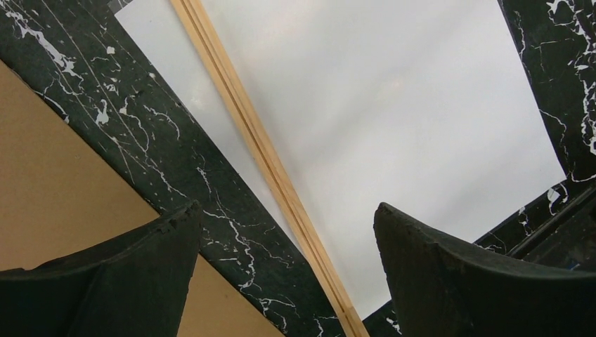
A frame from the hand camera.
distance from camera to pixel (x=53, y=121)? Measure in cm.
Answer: 25.1 centimeters
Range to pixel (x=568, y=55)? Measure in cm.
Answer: 31.4 centimeters
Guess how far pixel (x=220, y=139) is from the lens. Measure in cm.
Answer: 27.9 centimeters
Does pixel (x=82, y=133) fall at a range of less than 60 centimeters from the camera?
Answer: yes
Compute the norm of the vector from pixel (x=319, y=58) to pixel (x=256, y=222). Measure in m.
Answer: 0.168 meters
